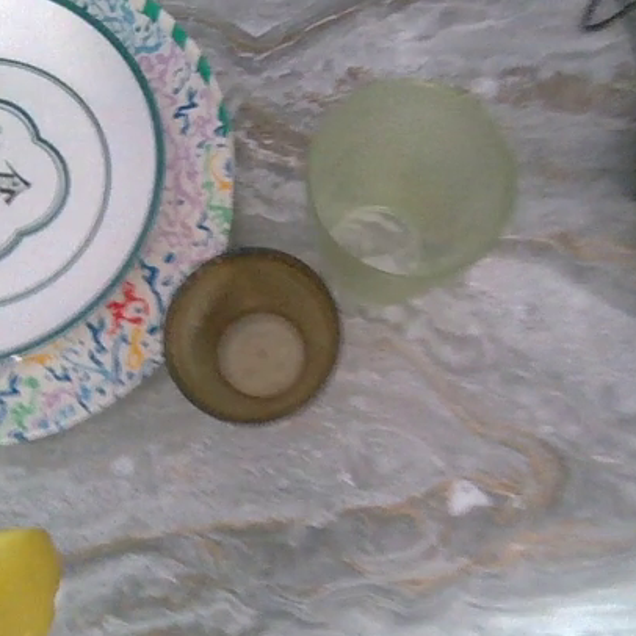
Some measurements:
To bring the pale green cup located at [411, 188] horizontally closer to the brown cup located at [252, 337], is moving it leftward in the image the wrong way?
No.
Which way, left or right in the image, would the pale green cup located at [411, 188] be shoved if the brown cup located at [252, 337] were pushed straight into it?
Right.
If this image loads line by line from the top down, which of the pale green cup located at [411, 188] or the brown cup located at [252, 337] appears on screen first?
The pale green cup.
